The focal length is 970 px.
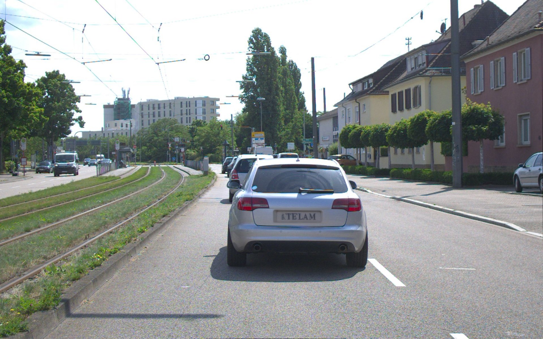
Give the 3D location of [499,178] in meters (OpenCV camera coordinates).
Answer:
(9.86, 0.53, 41.52)

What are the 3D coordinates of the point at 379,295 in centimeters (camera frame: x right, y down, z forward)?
(118, 139, 1046)

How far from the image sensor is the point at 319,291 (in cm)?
1083

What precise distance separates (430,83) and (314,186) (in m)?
55.0

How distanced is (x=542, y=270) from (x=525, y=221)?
8.25 metres

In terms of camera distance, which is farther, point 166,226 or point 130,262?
point 166,226

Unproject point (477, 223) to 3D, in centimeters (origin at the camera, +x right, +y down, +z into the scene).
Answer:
(455, 125, 2125)

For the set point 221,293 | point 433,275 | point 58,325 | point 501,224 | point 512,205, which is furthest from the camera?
point 512,205

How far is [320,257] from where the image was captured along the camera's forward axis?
12.0 m

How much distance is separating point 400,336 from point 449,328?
60 cm

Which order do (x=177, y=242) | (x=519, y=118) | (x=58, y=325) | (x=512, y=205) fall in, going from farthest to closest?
(x=519, y=118) → (x=512, y=205) → (x=177, y=242) → (x=58, y=325)

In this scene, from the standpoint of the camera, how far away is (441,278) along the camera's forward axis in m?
12.0

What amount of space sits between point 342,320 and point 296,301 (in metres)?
1.16

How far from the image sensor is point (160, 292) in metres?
10.6

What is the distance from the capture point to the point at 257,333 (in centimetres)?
816

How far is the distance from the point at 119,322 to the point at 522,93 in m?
39.6

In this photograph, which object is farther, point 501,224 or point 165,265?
point 501,224

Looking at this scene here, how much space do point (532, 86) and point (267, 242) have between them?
114 ft

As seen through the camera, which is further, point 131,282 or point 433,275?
point 433,275

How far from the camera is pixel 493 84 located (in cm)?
5032

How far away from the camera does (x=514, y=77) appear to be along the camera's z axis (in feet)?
153

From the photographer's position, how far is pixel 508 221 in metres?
21.3

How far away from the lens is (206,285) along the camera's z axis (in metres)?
11.2
